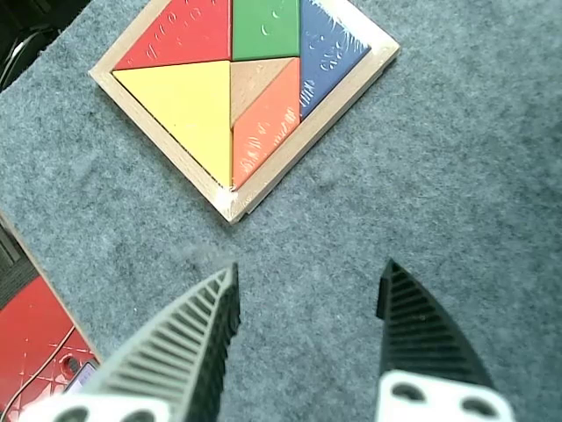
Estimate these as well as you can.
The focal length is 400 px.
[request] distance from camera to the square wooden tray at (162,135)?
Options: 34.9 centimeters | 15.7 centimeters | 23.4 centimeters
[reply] 23.4 centimeters
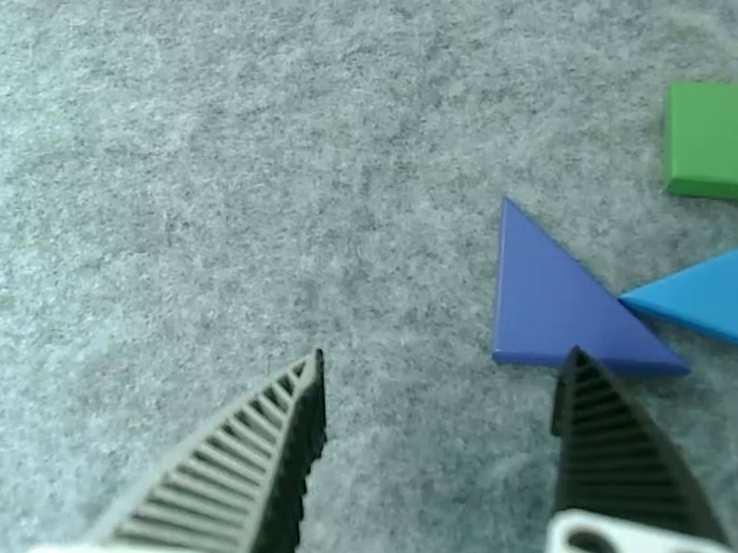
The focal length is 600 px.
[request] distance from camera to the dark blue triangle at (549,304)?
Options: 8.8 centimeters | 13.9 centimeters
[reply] 13.9 centimeters
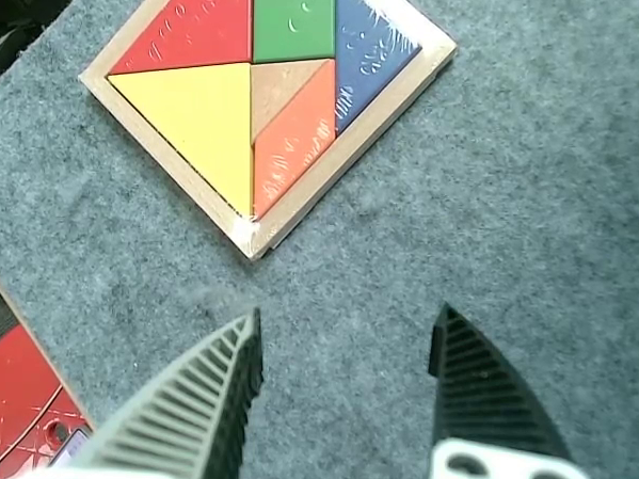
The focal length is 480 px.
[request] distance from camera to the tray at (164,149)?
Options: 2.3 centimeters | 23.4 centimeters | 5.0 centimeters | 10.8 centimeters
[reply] 23.4 centimeters
